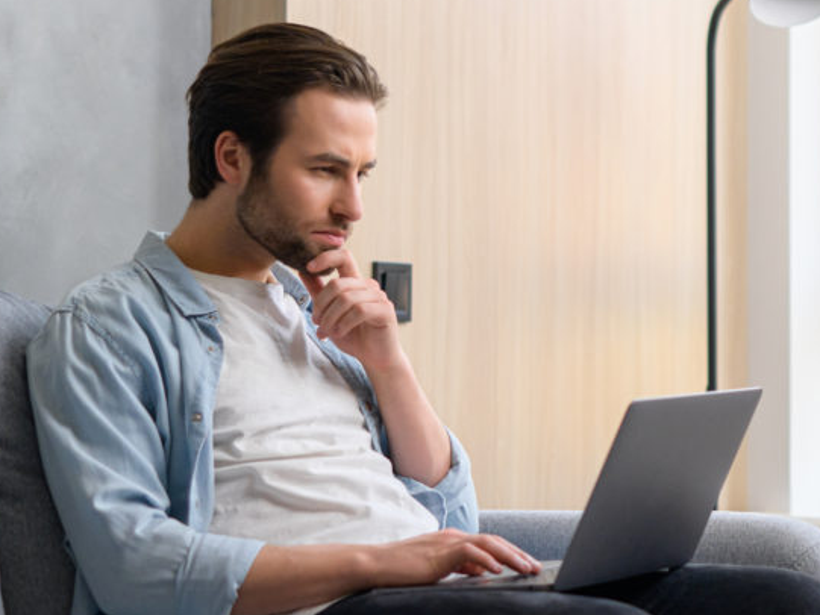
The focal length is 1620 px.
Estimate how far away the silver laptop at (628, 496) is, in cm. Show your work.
Opposite edges: (442, 585), (761, 391)
Actual span ≈ 38.2 cm
Span in the image = √((761 - 442)² + (585 - 391)²) = 373 px
Depth = focal length · actual span / span in the image = 1620 · 38.2 / 373 = 165.9 cm
